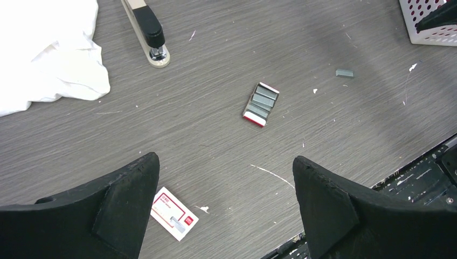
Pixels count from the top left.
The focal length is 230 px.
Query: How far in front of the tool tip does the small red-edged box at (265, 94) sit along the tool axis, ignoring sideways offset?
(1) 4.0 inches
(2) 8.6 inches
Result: (2)
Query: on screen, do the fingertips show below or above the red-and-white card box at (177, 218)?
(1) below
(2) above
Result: (2)
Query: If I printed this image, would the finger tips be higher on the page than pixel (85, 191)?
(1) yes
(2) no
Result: (1)
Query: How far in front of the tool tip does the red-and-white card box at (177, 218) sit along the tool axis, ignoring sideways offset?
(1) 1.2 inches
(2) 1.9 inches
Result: (1)
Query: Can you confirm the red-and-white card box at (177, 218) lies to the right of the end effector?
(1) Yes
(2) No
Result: (2)
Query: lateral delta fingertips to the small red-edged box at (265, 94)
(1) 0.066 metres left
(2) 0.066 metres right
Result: (2)
